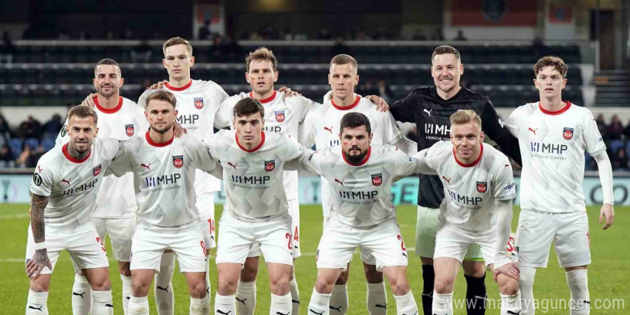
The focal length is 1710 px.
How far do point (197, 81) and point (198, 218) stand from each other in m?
2.20

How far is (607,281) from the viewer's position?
66.1 feet

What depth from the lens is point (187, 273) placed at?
12.8 meters

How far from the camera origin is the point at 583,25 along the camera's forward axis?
5903cm

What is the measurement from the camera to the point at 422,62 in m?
53.9

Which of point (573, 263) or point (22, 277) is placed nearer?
point (573, 263)

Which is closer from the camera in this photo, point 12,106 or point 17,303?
point 17,303

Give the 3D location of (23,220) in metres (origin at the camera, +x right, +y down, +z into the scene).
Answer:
(-5.46, 1.18, 32.07)

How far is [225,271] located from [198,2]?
47367mm

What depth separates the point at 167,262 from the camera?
14.3 m

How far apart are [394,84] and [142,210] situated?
39022 mm

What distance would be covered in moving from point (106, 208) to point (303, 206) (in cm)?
2266

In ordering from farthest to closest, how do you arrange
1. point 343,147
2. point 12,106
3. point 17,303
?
point 12,106 → point 17,303 → point 343,147

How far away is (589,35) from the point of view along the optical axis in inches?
2330

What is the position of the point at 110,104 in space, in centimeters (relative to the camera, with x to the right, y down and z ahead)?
(-173, -45, 1445)

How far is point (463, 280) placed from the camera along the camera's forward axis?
20.8m

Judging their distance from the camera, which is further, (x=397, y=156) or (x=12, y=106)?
(x=12, y=106)

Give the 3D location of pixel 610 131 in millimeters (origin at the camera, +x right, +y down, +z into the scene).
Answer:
(7558, -662, 43840)

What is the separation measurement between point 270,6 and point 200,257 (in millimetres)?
49489

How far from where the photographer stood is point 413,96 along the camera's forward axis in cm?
1399

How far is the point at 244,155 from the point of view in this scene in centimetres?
1296

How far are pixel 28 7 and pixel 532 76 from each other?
19.6 meters

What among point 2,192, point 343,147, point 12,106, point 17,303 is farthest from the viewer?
point 12,106
